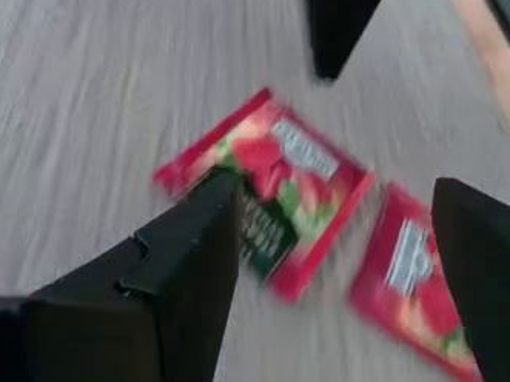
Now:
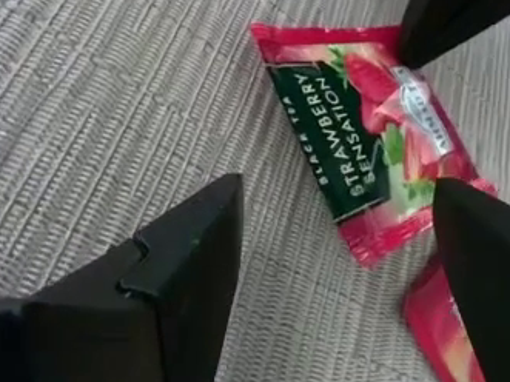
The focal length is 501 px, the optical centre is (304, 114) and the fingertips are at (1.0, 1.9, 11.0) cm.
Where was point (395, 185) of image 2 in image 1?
[300, 225]
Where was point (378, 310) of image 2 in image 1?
[330, 310]
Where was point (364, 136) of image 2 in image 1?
[265, 204]
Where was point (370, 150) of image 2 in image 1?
[273, 212]
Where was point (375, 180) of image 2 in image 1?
[283, 233]
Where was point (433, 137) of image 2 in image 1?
[319, 168]
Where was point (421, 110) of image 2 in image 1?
[303, 150]
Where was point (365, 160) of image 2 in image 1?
[272, 223]
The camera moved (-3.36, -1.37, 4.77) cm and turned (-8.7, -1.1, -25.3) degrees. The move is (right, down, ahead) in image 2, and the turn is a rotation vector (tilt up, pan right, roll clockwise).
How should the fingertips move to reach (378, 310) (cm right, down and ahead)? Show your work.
Match in image 1: (330, 310)
Lens distortion: small
Without the rotation = (330, 310) rotated by (8.7, 1.1, 25.3) degrees = (272, 224)
Disparity in x = 272 − 378 = -106 px
Pixels from centre = 272 − 304 = -32 px
Depth = (focal length × move right − pixels from centre × move ahead) / disparity = (501 × (-3.36) − (-32) × 4.77) / (-106) = (-1683.36 − (-152.64)) / (-106) = -1530.72 / (-106) = 14.4 cm
Right of the camera = (x − centre x) × depth / focal length = (378 − 304) × 14.4 / 501 = 2.1 cm
Down from the camera = (y − centre y) × depth / focal length = (310 − 114) × 14.4 / 501 = 5.6 cm
From the fingertips = (right, down, depth) − fingertips = (2.1, 5.6, 14.4) − (1.0, 1.9, 11.0) = (1.1, 3.7, 3.4) cm
Between the fingers? no
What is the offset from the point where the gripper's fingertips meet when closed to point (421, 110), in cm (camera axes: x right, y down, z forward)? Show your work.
Match in image 1: (303, 150)
Lens distortion: small
Without the rotation = (303, 150) rotated by (8.7, 1.1, 25.3) degrees = (314, 74)
Disparity in x = 314 − 421 = -107 px
Pixels from centre = 314 − 304 = 10 px
Depth = (focal length × move right − pixels from centre × move ahead) / disparity = (501 × (-3.36) − 10 × 4.77) / (-107) = (-1683.36 − 47.7) / (-107) = -1731.06 / (-107) = 16.2 cm
Right of the camera = (x − centre x) × depth / focal length = (421 − 304) × 16.2 / 501 = 3.8 cm
Down from the camera = (y − centre y) × depth / focal length = (110 − 114) × 16.2 / 501 = -0.1 cm
From the fingertips = (right, down, depth) − fingertips = (3.8, -0.1, 16.2) − (1.0, 1.9, 11.0) = (2.8, -2.0, 5.2) cm
Between the fingers? no
